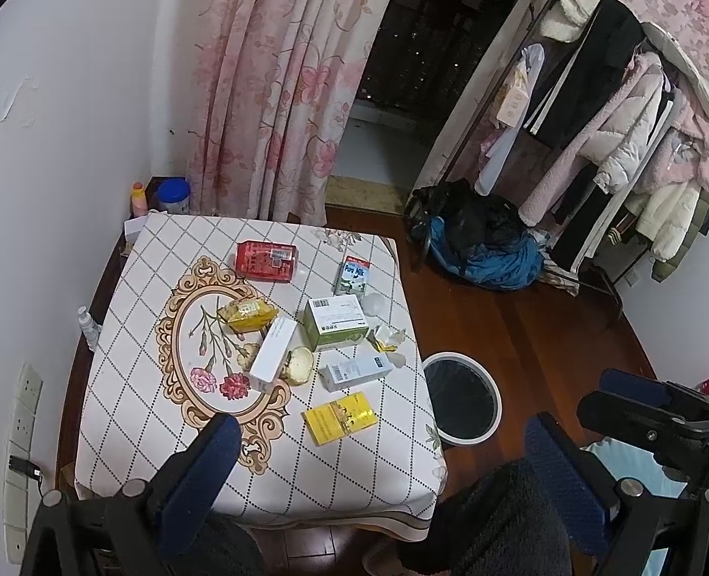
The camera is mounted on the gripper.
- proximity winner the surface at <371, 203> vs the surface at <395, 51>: surface at <371, 203>
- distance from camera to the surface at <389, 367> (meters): 0.5
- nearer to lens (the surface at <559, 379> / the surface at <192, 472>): surface at <192, 472>
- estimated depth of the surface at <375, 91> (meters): 2.4
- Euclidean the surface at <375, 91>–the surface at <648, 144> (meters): 2.1
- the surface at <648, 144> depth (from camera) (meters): 0.8
